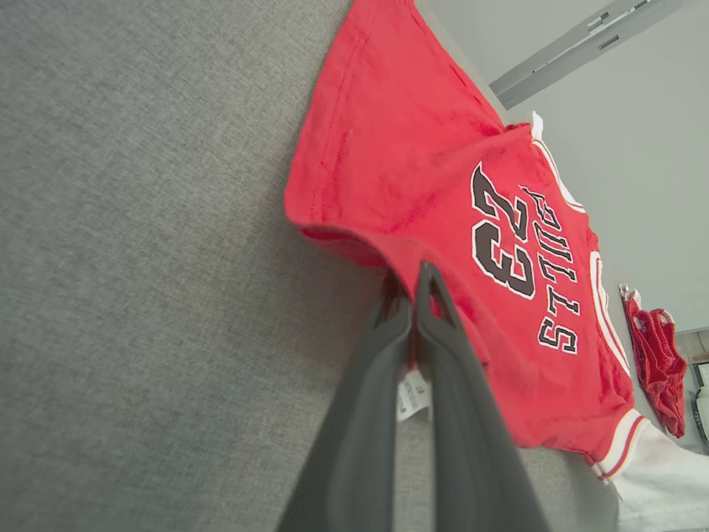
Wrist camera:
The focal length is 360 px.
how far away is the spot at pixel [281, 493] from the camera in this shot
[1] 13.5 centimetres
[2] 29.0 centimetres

1

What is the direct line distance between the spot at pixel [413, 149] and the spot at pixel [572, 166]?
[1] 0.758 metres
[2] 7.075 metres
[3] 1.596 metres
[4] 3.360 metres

1

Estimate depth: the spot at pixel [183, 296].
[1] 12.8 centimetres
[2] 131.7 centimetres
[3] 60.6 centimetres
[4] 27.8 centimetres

1

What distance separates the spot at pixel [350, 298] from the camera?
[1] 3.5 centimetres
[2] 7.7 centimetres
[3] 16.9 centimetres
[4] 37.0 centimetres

3

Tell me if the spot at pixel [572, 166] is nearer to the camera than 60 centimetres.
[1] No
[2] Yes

1

